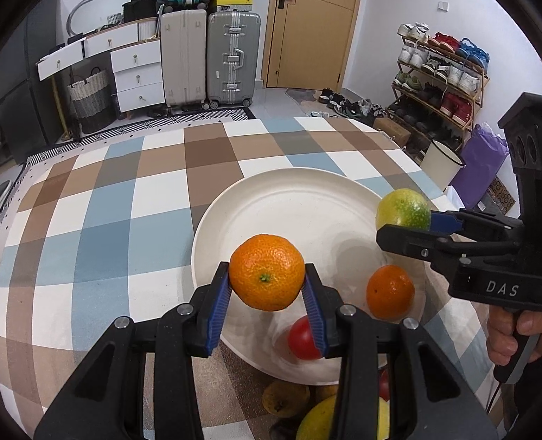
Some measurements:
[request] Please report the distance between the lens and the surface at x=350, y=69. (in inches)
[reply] 82.9 in
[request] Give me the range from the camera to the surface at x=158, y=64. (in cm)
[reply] 114.2 cm
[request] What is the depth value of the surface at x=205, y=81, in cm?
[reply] 138.7 cm
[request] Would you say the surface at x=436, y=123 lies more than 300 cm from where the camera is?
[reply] No
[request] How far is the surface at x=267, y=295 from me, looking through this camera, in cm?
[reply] 10.9 cm
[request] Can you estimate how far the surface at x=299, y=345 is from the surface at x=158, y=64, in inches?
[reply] 71.5 in
